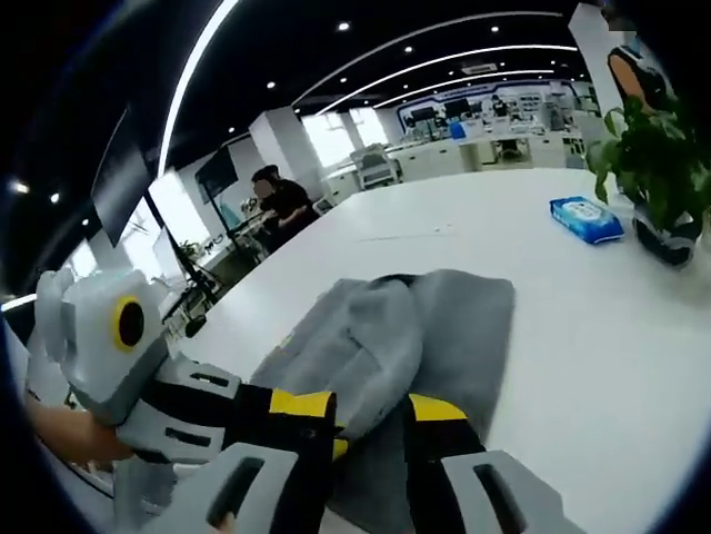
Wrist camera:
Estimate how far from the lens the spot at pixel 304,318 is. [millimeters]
435 millimeters

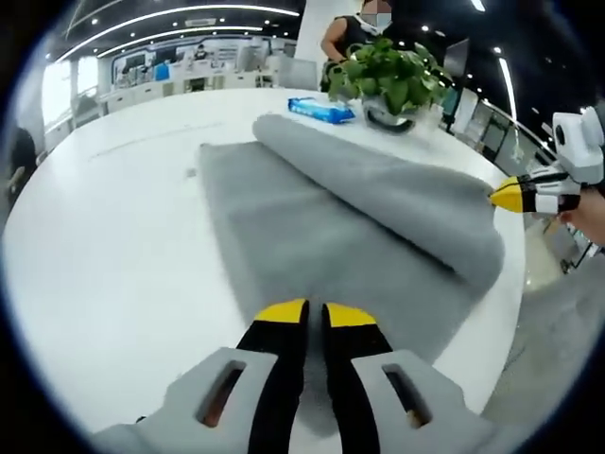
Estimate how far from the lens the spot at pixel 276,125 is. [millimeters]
246 millimeters

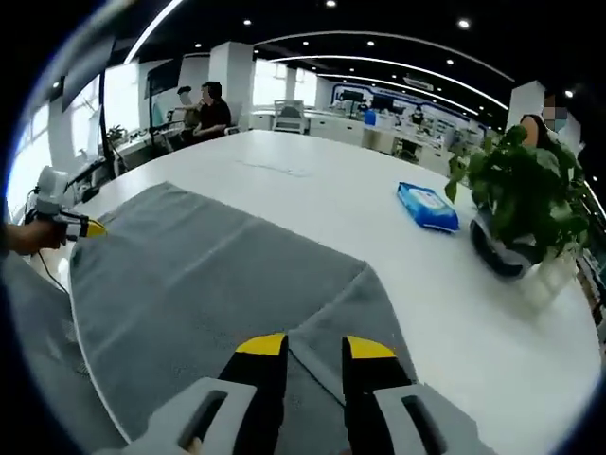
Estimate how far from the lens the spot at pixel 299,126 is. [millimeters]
2501 millimeters

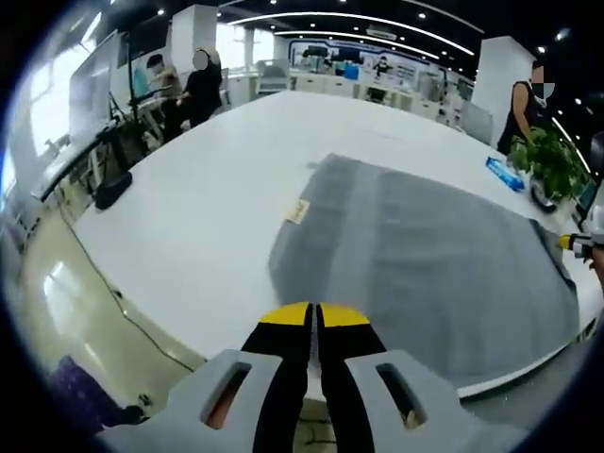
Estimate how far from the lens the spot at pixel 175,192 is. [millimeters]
261 millimeters

